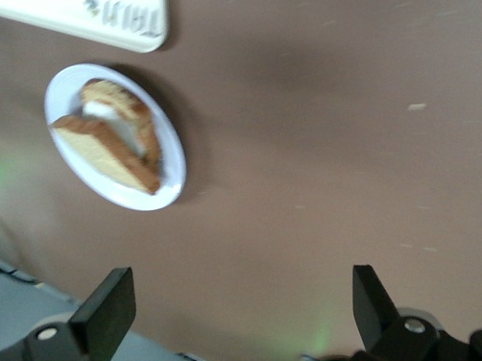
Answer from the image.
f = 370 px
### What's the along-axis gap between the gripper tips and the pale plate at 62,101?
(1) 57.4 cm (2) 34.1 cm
(2) 34.1 cm

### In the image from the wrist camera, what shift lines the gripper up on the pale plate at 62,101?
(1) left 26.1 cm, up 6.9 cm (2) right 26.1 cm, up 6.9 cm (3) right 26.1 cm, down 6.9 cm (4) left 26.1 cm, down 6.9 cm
(1) left 26.1 cm, up 6.9 cm

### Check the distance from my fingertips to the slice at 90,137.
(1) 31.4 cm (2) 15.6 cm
(1) 31.4 cm

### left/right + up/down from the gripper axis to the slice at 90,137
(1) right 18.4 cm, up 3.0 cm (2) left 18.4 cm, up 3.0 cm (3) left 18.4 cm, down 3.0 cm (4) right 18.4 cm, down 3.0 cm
(2) left 18.4 cm, up 3.0 cm

